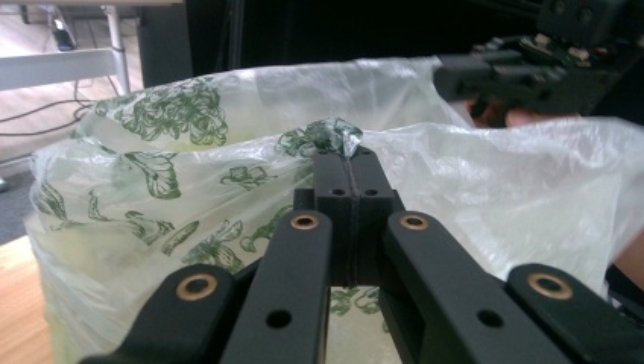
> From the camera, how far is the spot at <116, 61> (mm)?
Roughly 1809 millimetres.
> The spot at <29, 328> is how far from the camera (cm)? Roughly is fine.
Estimated at 38 centimetres.
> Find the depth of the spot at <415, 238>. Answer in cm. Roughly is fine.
Estimated at 7 centimetres.
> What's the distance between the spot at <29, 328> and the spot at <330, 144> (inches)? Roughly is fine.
18 inches or so.
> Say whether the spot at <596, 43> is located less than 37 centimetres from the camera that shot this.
Yes
